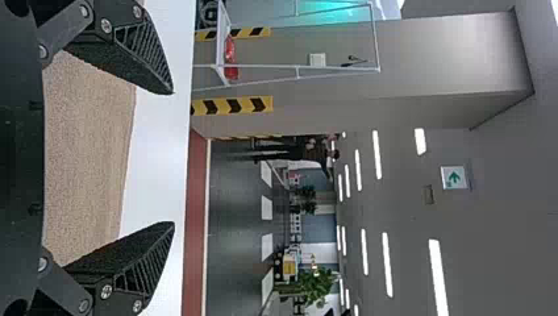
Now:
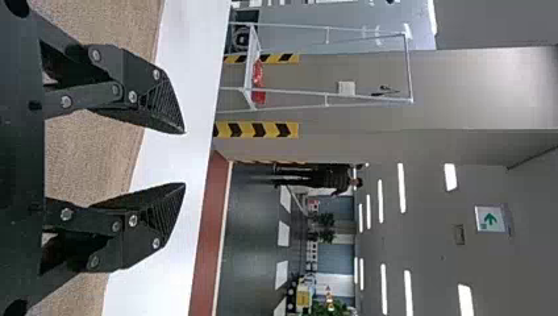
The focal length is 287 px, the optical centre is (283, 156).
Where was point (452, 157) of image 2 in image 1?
[420, 122]
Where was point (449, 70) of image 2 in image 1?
[413, 38]
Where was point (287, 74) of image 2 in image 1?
[259, 48]
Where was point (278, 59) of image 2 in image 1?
[249, 34]
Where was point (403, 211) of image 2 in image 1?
[379, 177]
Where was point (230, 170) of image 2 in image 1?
[209, 148]
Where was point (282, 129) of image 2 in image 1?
[257, 104]
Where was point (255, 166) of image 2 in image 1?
[233, 143]
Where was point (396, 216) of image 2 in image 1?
[373, 183]
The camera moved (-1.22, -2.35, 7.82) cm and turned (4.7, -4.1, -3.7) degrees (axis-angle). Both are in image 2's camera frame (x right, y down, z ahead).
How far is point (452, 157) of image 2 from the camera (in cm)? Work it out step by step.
Same point in image 1: (420, 122)
Lens distortion: small
Without the rotation = (420, 122) rotated by (-4.7, 4.1, 3.7) degrees = (447, 155)
Shift in x = 447 − 452 = -5 px, too small to triangulate
Depth ≈ 247.2 cm
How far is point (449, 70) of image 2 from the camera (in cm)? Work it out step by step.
Same point in image 1: (413, 38)
Lens distortion: small
Without the rotation = (413, 38) rotated by (-4.7, 4.1, 3.7) degrees = (441, 70)
Shift in x = 441 − 449 = -8 px, too small to triangulate
Depth ≈ 210.8 cm
